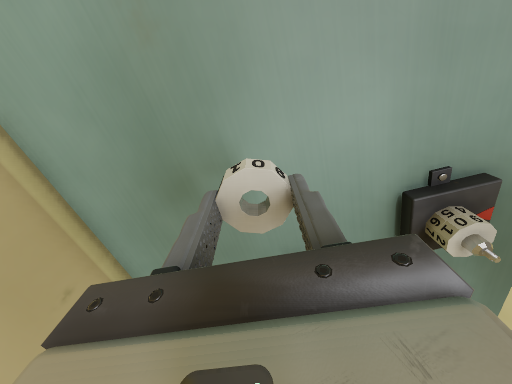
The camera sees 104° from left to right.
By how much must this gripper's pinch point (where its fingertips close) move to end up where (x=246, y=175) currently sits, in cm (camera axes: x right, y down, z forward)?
(-0.5, -1.2, -2.3)

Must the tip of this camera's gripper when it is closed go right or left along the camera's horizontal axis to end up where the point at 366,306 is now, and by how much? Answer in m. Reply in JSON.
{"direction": "right", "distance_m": 0.026}

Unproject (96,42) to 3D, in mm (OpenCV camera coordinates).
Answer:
(-157, -147, 199)

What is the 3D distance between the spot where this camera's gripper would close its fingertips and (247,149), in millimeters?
111

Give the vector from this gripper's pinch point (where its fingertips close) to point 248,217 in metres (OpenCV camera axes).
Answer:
(-0.005, 0.017, -0.007)

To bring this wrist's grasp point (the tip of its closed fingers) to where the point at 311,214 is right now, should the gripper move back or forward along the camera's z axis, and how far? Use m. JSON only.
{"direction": "back", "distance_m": 0.054}

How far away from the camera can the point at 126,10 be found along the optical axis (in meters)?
0.187

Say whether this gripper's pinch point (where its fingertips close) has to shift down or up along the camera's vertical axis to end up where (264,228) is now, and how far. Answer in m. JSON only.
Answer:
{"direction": "down", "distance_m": 0.026}

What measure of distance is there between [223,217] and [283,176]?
52 millimetres

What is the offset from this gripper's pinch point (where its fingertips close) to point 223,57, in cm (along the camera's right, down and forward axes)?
(-3.2, -13.8, 5.2)

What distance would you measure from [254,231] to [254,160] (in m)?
0.053

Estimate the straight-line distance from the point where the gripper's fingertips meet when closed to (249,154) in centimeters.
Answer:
11.1

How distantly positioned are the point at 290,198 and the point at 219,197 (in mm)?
48

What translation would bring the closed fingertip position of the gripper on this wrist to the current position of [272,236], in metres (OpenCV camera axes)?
(0.027, 0.068, 0.163)

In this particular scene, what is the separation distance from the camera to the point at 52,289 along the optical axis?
0.837 feet

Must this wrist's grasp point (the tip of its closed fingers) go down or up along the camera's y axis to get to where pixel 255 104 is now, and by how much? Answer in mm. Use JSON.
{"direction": "up", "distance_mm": 99}

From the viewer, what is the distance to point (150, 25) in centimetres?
19.3

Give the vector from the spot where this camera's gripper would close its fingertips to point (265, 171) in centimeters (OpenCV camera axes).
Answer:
(0.7, -1.4, -2.4)

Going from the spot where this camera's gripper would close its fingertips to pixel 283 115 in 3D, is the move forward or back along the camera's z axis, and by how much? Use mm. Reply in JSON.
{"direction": "forward", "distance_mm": 78}

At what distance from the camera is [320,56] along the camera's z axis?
204 millimetres
